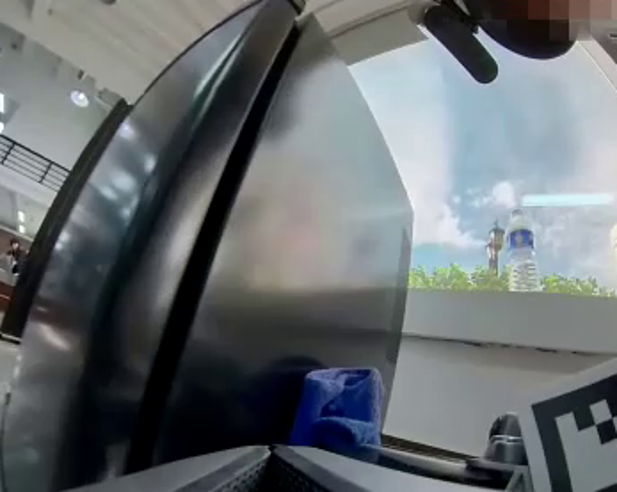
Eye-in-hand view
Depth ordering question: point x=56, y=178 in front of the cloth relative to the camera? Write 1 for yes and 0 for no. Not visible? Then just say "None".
0
